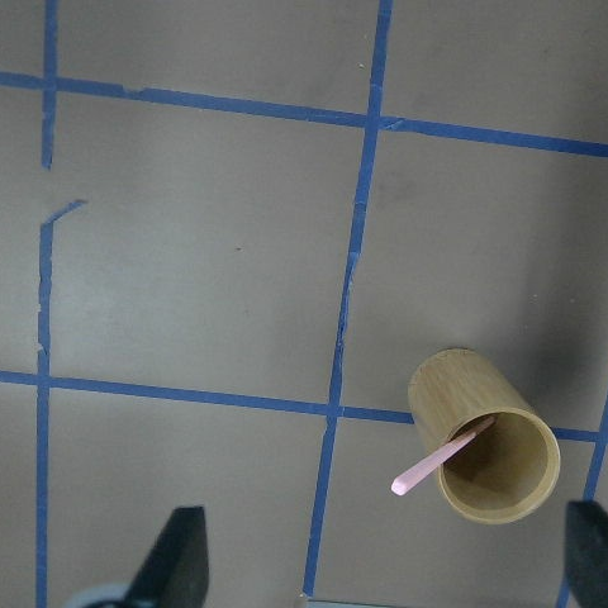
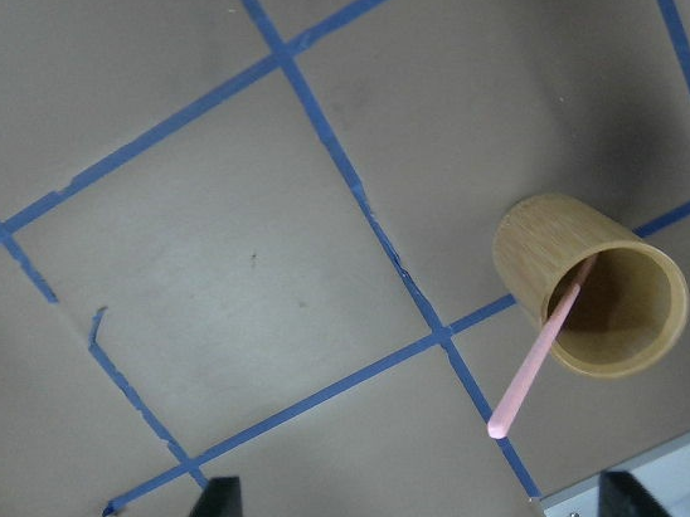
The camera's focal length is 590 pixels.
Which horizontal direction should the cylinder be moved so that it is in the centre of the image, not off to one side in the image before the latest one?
left
